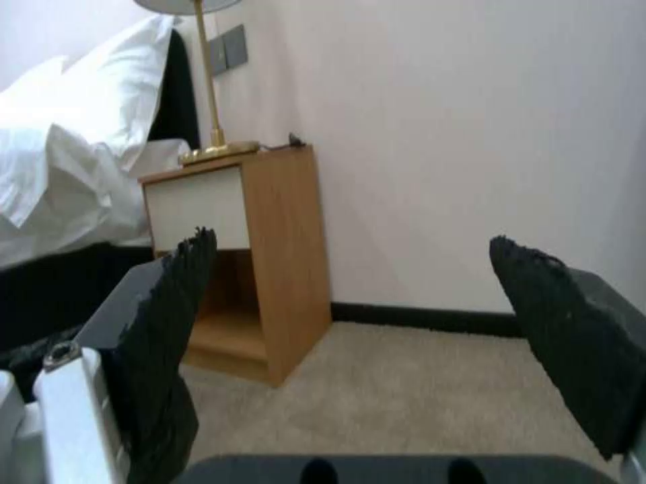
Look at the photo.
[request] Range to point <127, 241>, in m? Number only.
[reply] 0.941
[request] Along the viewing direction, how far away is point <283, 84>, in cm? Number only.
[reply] 104.5
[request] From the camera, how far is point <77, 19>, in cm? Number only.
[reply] 145.7
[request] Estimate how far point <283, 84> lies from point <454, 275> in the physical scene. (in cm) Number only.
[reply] 67.4
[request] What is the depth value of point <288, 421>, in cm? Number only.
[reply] 71.5
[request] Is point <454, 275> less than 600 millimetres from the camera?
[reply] Nope
